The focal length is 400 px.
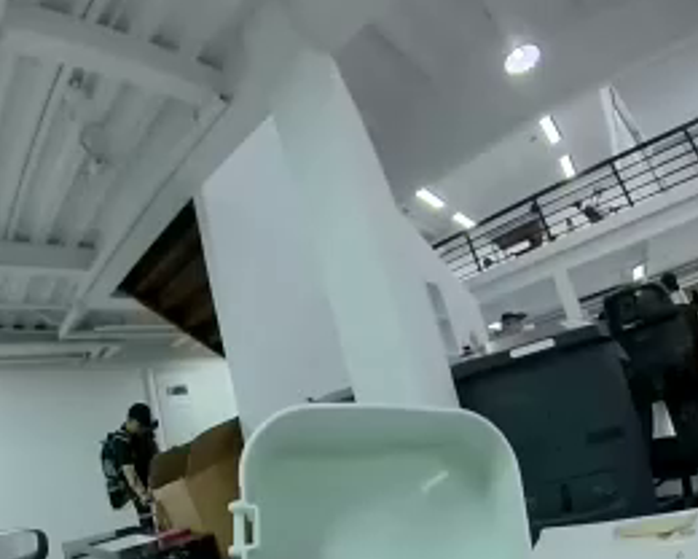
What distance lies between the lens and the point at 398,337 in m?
1.09

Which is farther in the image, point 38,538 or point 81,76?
point 81,76

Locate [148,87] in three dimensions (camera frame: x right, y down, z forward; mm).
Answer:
(-763, -816, 1501)

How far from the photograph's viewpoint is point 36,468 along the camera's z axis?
2.65 meters

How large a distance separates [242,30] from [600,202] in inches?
225.30

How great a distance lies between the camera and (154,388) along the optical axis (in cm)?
363.3

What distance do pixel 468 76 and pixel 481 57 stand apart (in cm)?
33.1

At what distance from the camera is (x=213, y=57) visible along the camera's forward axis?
172.6 centimetres

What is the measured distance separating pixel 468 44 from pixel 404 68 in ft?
2.90

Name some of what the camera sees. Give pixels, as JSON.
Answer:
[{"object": "soap dish", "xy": [404, 511]}]

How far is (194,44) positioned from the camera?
160.8 cm

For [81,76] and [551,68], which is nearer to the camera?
[81,76]

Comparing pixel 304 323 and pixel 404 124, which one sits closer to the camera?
pixel 304 323

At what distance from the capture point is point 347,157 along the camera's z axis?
1299mm

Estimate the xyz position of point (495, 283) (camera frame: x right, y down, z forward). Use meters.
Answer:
(2.109, 0.017, 5.967)

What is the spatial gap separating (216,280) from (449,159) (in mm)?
5559

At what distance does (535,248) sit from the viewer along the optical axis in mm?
5885

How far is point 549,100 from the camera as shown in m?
6.04
